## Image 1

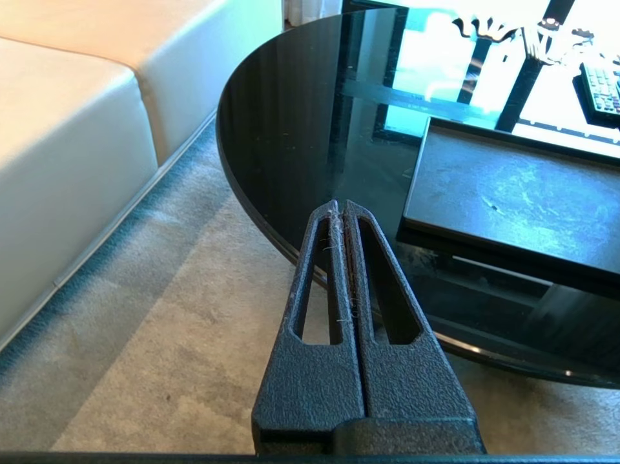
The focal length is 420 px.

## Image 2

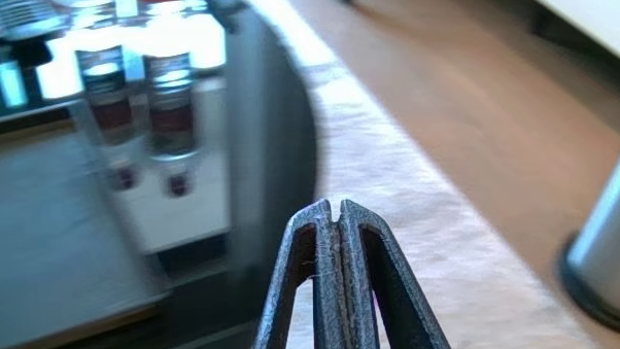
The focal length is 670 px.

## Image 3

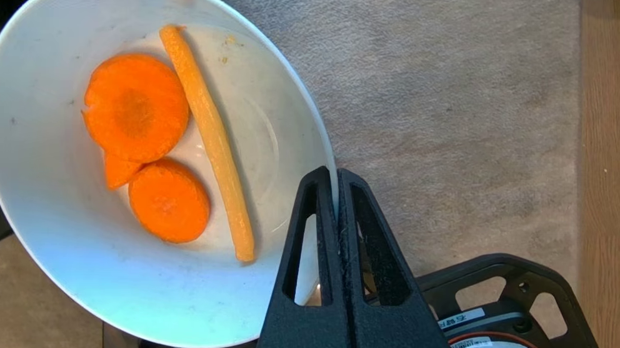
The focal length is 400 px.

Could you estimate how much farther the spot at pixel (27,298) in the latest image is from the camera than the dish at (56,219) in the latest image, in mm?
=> 776 mm.
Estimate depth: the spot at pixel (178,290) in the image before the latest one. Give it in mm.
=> 447 mm.
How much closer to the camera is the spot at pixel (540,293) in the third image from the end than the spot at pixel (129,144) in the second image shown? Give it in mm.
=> 122 mm.
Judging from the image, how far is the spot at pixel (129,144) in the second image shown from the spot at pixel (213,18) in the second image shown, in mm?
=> 243 mm.
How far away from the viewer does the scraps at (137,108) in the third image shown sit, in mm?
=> 151 mm.
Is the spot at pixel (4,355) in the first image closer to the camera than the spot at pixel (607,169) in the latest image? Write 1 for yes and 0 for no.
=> 0
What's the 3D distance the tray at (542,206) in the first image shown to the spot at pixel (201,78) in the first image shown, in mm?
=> 894 mm.
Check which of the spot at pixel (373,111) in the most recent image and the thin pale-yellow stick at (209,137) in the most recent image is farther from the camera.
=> The spot at pixel (373,111) in the most recent image.
